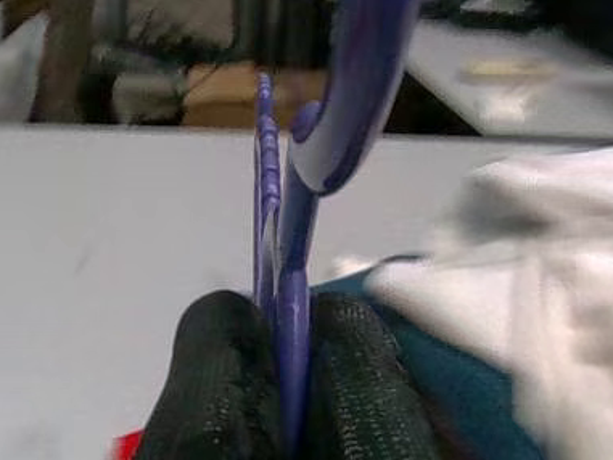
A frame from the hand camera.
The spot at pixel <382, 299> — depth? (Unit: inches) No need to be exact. 9 inches
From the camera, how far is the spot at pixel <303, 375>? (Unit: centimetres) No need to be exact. 8 centimetres
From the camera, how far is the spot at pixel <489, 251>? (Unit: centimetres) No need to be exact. 24 centimetres
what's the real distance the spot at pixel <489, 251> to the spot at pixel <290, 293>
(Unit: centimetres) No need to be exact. 17 centimetres
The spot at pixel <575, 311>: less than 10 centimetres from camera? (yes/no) No
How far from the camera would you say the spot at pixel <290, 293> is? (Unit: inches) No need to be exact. 3 inches
